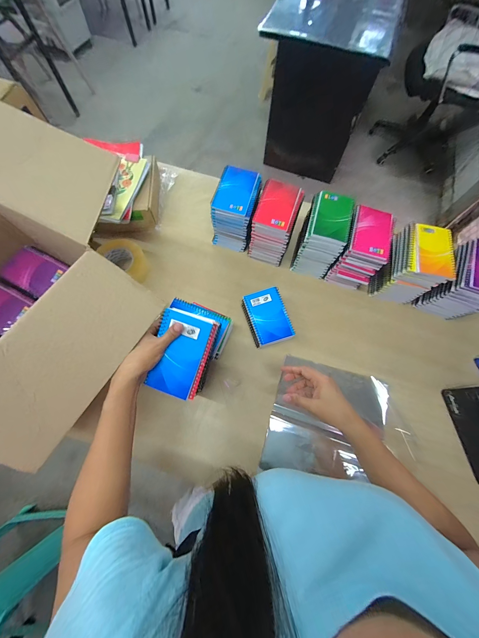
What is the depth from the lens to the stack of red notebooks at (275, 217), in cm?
63.2
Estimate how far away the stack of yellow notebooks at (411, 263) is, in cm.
60.2
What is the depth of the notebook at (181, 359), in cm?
39.7
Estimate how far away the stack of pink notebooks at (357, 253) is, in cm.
62.6
